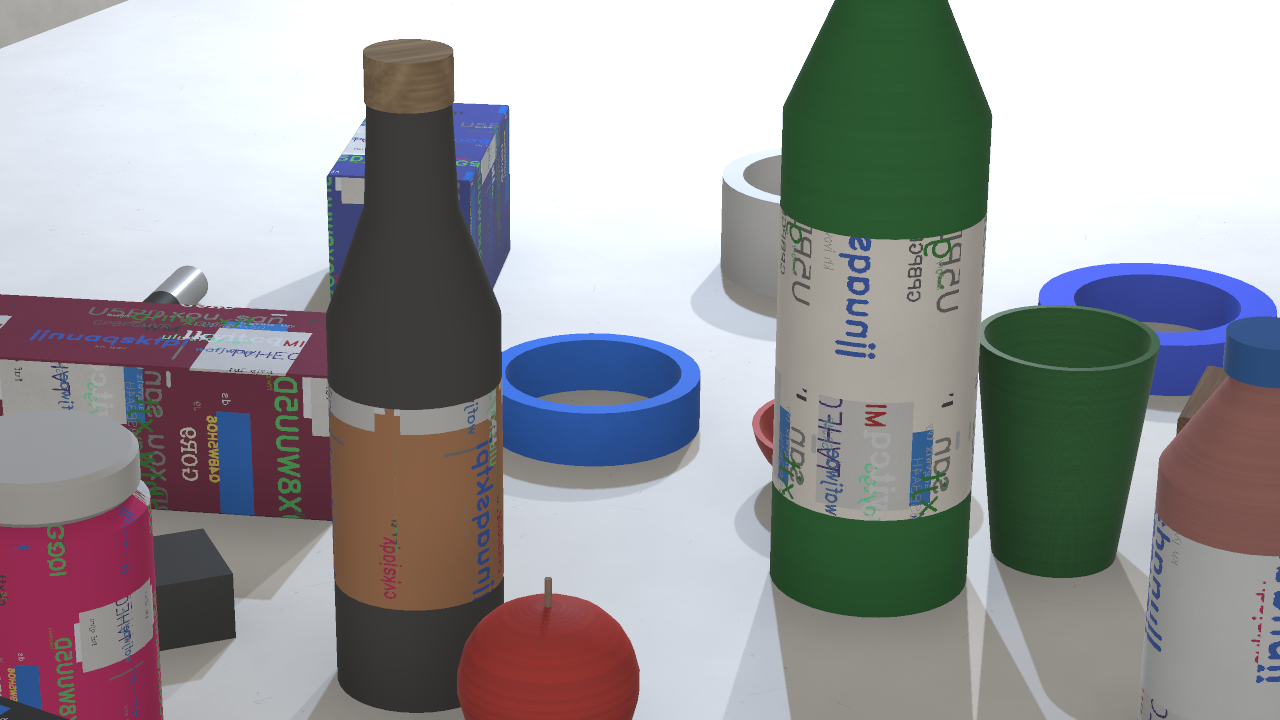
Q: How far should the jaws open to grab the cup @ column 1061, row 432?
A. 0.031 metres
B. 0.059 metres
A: B
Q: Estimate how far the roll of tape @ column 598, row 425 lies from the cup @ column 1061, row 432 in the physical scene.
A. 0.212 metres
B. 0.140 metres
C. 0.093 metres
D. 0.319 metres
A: A
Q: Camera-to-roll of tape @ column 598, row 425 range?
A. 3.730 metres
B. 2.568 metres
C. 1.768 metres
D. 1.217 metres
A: D
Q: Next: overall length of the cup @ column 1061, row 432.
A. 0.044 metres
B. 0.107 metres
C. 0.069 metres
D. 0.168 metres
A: B
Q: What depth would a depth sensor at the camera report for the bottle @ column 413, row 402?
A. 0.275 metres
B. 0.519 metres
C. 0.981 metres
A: C
